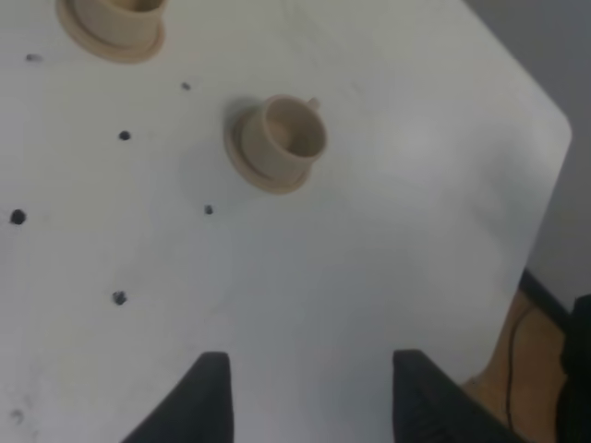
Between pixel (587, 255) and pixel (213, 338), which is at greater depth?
Pixel (587, 255).
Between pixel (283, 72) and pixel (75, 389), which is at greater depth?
Pixel (283, 72).
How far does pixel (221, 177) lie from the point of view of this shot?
38.6cm.
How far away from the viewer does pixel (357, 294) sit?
40.8cm.
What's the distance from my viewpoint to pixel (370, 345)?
39.8cm.
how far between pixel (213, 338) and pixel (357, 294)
11.5cm.
